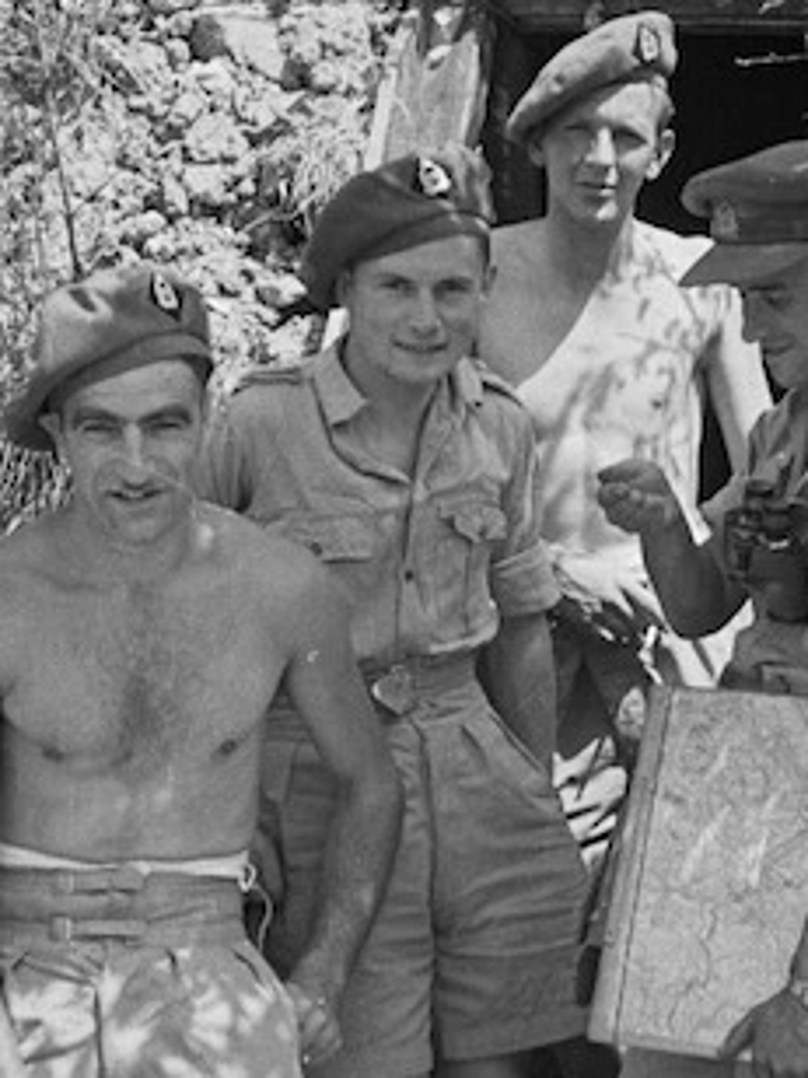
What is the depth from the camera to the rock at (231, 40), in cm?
745.7
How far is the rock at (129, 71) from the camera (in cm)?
746.1
